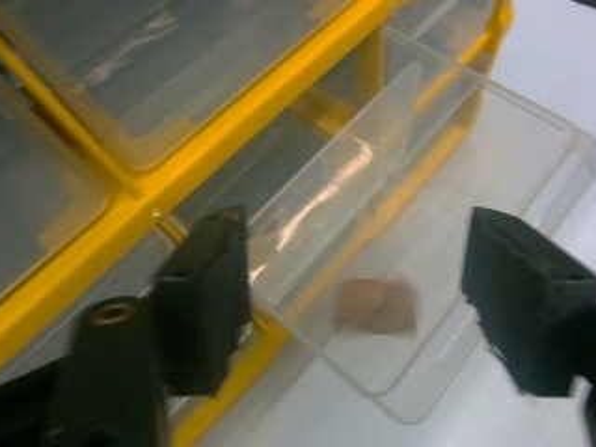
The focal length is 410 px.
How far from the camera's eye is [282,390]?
298 millimetres

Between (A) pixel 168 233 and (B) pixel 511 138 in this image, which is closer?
(A) pixel 168 233

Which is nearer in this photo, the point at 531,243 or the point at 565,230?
the point at 531,243

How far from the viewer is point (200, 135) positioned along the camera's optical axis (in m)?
0.132

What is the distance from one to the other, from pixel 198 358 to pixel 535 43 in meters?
0.471

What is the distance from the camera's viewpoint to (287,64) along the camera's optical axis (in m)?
0.140

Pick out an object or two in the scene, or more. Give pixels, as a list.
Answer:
- clear drawer (447, 168)

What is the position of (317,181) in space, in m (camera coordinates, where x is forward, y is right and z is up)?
(0.159, 0.008, 0.016)

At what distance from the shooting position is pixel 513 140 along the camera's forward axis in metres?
0.361

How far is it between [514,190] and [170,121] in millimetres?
311

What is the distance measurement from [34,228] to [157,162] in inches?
1.49

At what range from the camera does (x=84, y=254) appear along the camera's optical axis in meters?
0.121

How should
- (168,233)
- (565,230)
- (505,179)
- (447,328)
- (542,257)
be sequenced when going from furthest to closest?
(505,179) > (565,230) > (168,233) > (447,328) > (542,257)

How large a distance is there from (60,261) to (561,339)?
0.128 m

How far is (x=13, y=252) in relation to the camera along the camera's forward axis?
0.115m

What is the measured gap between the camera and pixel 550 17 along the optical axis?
1.359 ft

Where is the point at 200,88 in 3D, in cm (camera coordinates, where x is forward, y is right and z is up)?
(13.1, -3.1, 4.3)

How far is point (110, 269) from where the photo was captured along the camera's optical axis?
12.9 centimetres
